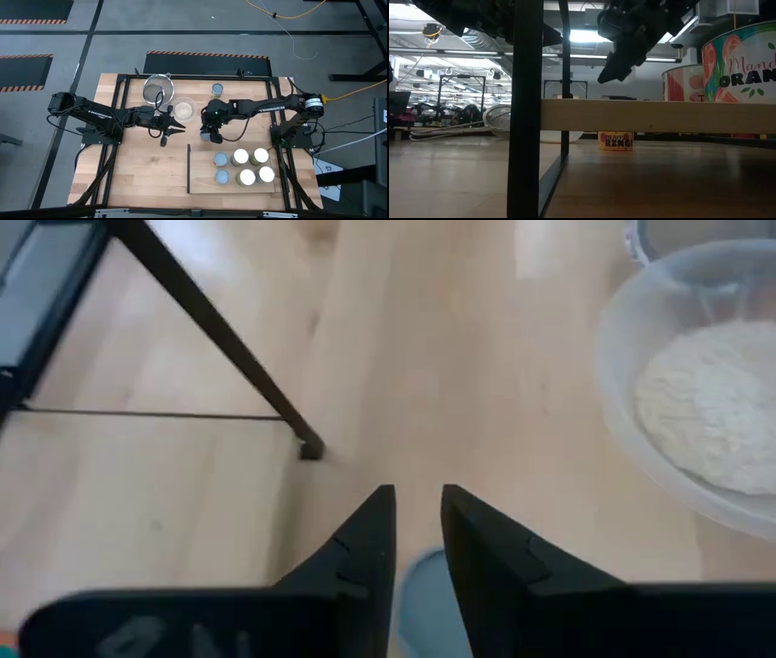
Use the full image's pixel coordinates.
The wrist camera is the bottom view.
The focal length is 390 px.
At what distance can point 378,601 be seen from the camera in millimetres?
63

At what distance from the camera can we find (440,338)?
0.273 m

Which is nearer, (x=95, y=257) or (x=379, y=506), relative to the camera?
(x=379, y=506)

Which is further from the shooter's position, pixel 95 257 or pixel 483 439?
pixel 95 257

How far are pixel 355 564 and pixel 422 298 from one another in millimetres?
259

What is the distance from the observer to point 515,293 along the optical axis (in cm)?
27.6

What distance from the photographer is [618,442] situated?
8.86 inches

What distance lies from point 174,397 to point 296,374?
0.097 metres

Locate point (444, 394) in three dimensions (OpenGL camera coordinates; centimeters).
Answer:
(3.8, 2.8, -25.6)

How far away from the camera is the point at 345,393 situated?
0.269 m

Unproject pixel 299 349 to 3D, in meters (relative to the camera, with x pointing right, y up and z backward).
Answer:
(-0.065, 0.065, -0.291)

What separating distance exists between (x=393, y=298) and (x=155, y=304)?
0.210 meters

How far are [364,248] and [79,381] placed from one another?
0.844ft

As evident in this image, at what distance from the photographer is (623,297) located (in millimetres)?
211

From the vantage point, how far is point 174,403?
29.1 centimetres

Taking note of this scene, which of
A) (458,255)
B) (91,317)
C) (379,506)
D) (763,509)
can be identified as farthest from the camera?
(91,317)

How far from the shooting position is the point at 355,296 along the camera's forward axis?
0.301m

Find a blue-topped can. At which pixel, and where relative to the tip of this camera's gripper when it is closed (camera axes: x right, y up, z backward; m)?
(426, 600), offset (0.011, -0.068, -0.101)
